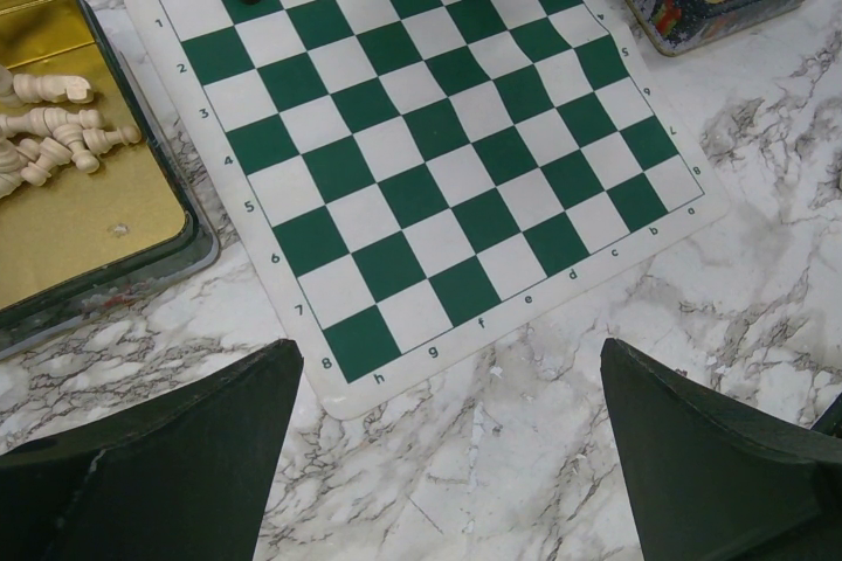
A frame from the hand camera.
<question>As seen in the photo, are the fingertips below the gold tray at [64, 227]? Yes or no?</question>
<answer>Yes.</answer>
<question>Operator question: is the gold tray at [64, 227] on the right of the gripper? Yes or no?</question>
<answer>No.</answer>
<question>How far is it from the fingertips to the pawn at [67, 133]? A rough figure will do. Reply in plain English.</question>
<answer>Close to 30 centimetres.</answer>
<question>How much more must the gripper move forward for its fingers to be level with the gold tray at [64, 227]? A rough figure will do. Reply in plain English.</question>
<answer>The gold tray at [64, 227]: 14 centimetres.</answer>
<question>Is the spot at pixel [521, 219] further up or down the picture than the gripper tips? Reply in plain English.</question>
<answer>In the picture, the spot at pixel [521, 219] appears further up.</answer>
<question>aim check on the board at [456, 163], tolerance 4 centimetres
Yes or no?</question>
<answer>No.</answer>
